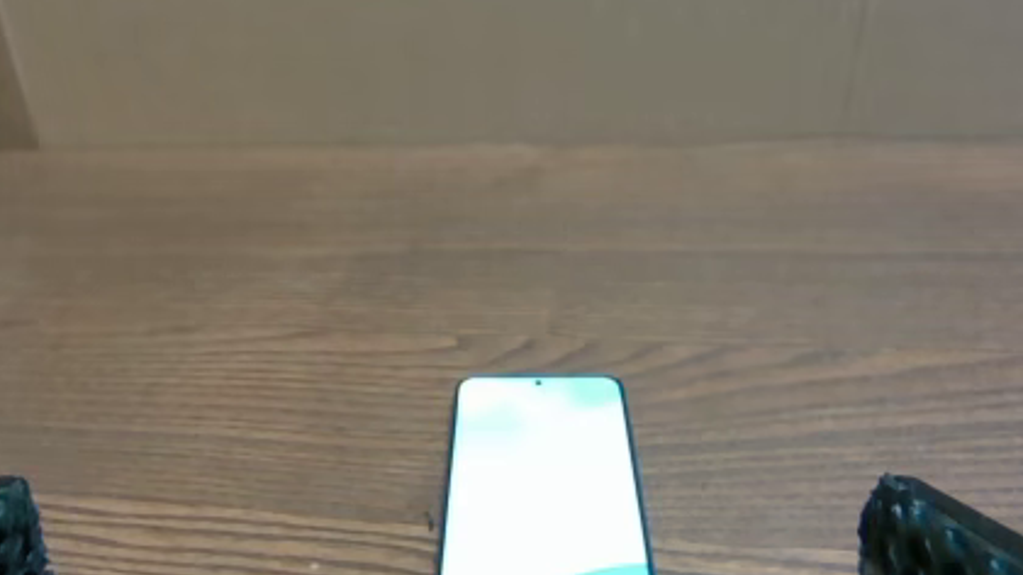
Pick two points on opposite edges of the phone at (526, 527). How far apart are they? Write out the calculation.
Actual size ≈ 7.3 cm
Edge pixels: (444, 527), (646, 527)
Apparent size = 646 - 444 = 202 px
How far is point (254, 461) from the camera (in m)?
0.34
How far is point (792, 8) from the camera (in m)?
0.55
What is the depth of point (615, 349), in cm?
39.0
